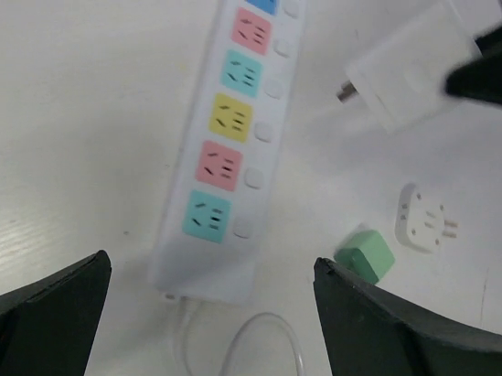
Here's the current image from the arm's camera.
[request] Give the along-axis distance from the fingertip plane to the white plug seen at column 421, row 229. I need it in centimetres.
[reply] about 15.6 cm
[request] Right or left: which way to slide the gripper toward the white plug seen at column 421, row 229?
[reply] right
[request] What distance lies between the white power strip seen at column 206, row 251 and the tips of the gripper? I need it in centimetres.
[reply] about 12.1 cm
